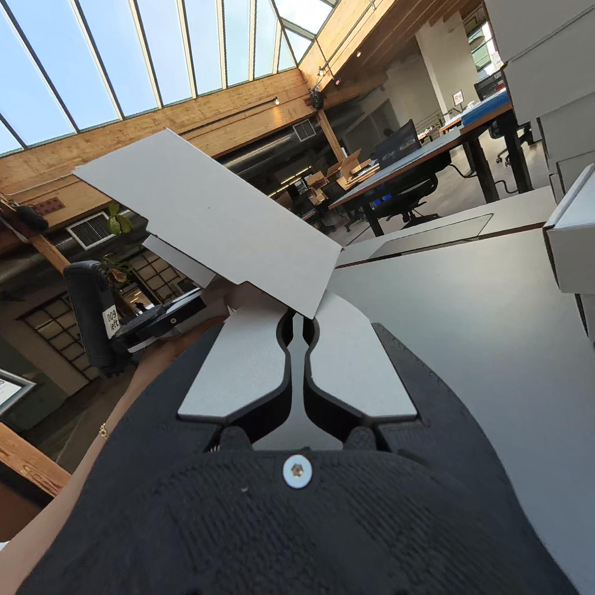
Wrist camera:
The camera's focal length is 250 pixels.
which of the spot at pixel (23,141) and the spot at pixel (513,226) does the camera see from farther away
The spot at pixel (23,141).

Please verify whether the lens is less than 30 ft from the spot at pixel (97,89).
Yes.

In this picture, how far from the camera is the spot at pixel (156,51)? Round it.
Roughly 15 ft.

